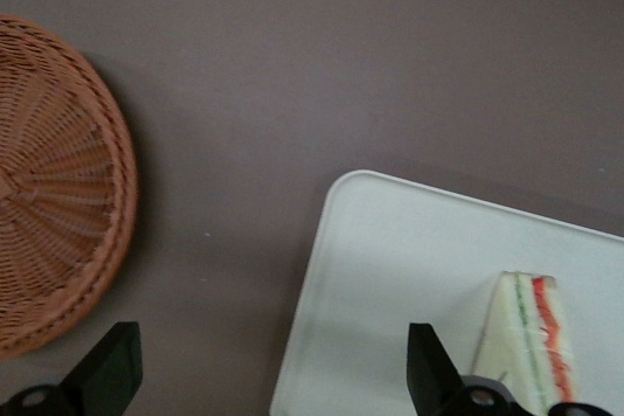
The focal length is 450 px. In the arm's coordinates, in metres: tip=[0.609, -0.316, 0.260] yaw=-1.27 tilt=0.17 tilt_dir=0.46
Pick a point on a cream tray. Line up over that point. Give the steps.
Cream tray: pixel (402, 271)
Where the gripper would land: (305, 241)
Gap right in the picture ≈ 0.090 m
Gap up in the picture ≈ -0.028 m
Picture right, in the arm's axes = (cos(yaw), sin(yaw)) = (cos(-1.27), sin(-1.27)) = (0.296, -0.955)
Picture up, in the arm's axes = (-sin(yaw), cos(yaw)) = (0.955, 0.296)
Move = gap right * picture right + gap up * picture up = 0.090 * (0.296, -0.955) + (-0.028) * (0.955, 0.296) = (0.000, -0.094) m
New position = tip + move = (0.609, -0.316) + (0.000, -0.094) = (0.609, -0.410) m
Distance to move = sqrt(0.000^2 + (-0.094)^2) = 0.094 m
Lined up already (within 0.02 m)? 0.094 >= 0.02, so no
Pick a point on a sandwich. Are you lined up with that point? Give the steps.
Sandwich: pixel (534, 341)
Where the gripper would land: (305, 241)
Gap right in the picture ≈ 0.175 m
Gap up in the picture ≈ -0.067 m
Picture right, in the arm's axes = (cos(yaw), sin(yaw)) = (cos(-1.27), sin(-1.27)) = (0.296, -0.955)
Picture up, in the arm's axes = (-sin(yaw), cos(yaw)) = (0.955, 0.296)
Move = gap right * picture right + gap up * picture up = 0.175 * (0.296, -0.955) + (-0.067) * (0.955, 0.296) = (-0.012, -0.187) m
New position = tip + move = (0.609, -0.316) + (-0.012, -0.187) = (0.597, -0.503) m
Distance to move = sqrt((-0.012)^2 + (-0.187)^2) = 0.187 m
Lined up (within 0.02 m)? 0.187 >= 0.02, so no
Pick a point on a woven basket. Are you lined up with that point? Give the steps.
Woven basket: pixel (16, 189)
Where the gripper would land: (305, 241)
Gap right in the picture ≈ -0.259 m
Gap up in the picture ≈ 0.051 m
Picture right, in the arm's axes = (cos(yaw), sin(yaw)) = (cos(-1.27), sin(-1.27)) = (0.296, -0.955)
Picture up, in the arm's axes = (-sin(yaw), cos(yaw)) = (0.955, 0.296)
Move = gap right * picture right + gap up * picture up = -0.259 * (0.296, -0.955) + 0.051 * (0.955, 0.296) = (-0.028, 0.262) m
New position = tip + move = (0.609, -0.316) + (-0.028, 0.262) = (0.581, -0.054) m
Distance to move = sqrt((-0.028)^2 + 0.262^2) = 0.263 m
Lined up (within 0.02 m)? 0.263 >= 0.02, so no
